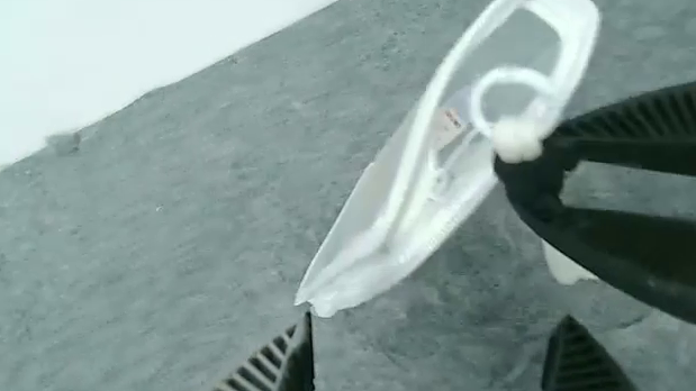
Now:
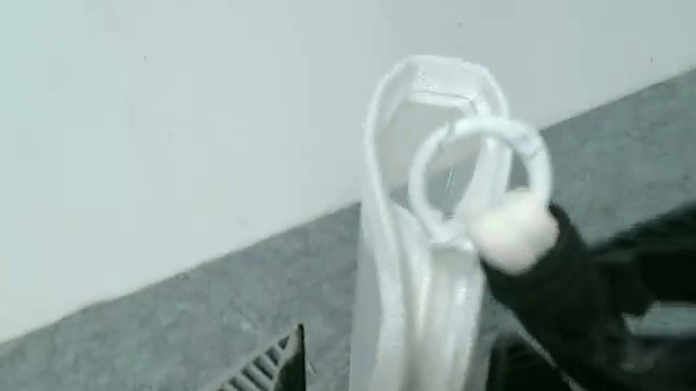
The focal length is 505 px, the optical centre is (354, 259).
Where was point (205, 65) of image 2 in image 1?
out of view
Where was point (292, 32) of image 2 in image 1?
out of view
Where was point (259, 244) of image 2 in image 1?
[297, 25]
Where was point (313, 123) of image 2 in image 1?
out of view
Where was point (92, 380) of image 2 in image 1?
[170, 157]
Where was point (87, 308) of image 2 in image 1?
[147, 95]
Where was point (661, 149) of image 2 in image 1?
out of view
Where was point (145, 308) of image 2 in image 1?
[201, 93]
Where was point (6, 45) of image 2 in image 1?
out of view
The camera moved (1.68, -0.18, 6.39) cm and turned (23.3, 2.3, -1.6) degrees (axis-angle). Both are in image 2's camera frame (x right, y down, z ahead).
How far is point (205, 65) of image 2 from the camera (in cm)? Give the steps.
In image 1: out of view, so can't triangulate
Estimated depth ≈ 40.9 cm
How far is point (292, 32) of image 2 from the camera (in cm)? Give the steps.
In image 1: out of view, so can't triangulate
Estimated depth ≈ 41.6 cm
